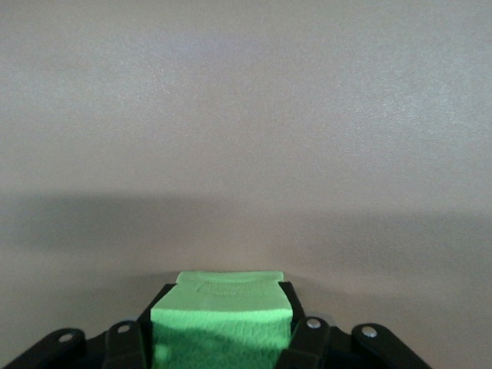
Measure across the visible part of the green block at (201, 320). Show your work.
True size ≈ 5.6 cm
Edges: (151, 320), (290, 320)
Apparent size = 290 − 151 = 139 px
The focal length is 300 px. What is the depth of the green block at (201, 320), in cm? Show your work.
Depth = focal length × true size / apparent size = 300 × 5.6 / 139 = 12.1 cm
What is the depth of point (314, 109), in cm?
16.4
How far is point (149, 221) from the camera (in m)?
0.176
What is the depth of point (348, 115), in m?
0.163
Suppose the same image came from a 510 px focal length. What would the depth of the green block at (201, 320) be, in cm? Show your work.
Depth = focal length × true size / apparent size = 510 × 5.6 / 139 = 20.5 cm
